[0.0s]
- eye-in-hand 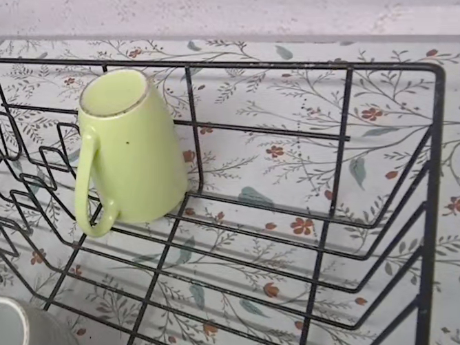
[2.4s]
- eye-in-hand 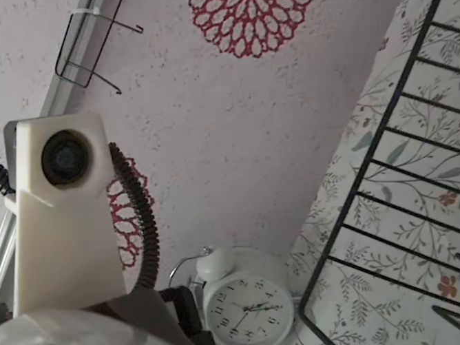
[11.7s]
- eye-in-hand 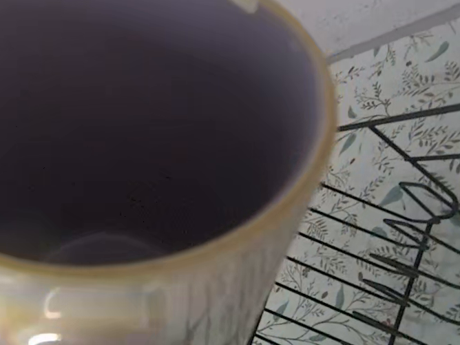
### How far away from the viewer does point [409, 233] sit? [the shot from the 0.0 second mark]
40.8 cm

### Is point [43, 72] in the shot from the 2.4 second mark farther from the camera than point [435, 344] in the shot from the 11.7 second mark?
yes

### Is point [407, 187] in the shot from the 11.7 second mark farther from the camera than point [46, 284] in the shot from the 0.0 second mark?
yes

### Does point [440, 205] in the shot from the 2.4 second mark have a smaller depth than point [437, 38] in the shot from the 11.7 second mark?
yes

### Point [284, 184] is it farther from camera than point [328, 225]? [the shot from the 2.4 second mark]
yes

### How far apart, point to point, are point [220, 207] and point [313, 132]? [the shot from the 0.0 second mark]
10.8 cm

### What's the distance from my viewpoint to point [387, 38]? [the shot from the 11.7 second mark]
74.1 cm

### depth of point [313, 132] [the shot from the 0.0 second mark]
47.0 cm

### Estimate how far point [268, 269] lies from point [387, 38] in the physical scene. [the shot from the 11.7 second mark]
70.9 cm

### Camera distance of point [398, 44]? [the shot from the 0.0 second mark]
55.0 cm

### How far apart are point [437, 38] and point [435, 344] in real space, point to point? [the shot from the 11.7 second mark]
33.3 cm

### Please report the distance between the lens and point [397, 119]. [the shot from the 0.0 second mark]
48.3 cm

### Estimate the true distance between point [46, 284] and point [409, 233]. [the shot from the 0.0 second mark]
29.5 cm

